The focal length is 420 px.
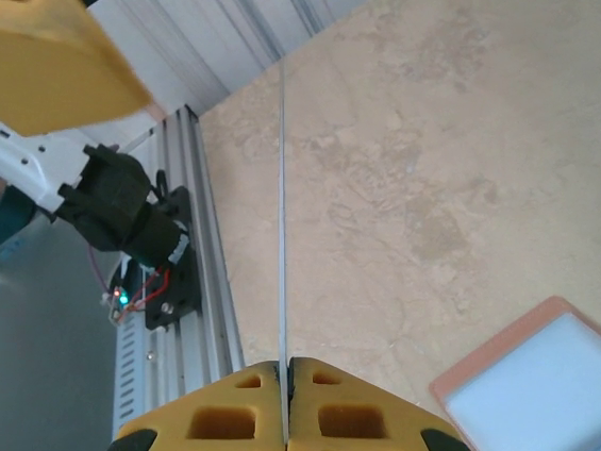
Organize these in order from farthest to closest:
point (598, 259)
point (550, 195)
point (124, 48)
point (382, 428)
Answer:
1. point (124, 48)
2. point (550, 195)
3. point (598, 259)
4. point (382, 428)

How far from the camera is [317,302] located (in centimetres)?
36.8

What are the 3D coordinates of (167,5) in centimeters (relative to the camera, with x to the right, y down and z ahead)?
(-19.5, -32.2, 60.7)

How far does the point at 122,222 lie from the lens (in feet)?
1.332

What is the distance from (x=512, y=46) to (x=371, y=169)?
185mm

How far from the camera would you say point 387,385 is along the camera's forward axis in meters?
0.300

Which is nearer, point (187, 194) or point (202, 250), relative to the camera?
point (202, 250)

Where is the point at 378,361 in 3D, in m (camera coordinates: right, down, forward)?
(0.058, 0.101, 0.313)

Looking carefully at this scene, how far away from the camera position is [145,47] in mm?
639

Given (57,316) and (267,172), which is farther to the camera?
(57,316)

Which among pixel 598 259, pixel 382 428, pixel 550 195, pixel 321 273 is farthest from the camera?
pixel 321 273

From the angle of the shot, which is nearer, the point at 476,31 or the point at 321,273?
the point at 321,273

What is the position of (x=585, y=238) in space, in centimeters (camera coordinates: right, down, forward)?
(19.5, 0.9, 29.1)

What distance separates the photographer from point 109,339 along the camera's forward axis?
1.562 ft

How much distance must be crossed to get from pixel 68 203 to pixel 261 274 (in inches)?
7.58

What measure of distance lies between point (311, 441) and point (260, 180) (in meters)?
0.452

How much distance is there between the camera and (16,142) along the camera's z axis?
355 mm

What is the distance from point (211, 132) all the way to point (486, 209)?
16.53 inches

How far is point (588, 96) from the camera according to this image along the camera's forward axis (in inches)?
13.79

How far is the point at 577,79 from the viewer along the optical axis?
364 mm

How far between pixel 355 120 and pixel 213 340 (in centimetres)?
28.3

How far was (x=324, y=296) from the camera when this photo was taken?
1.205ft

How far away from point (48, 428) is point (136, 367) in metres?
0.131
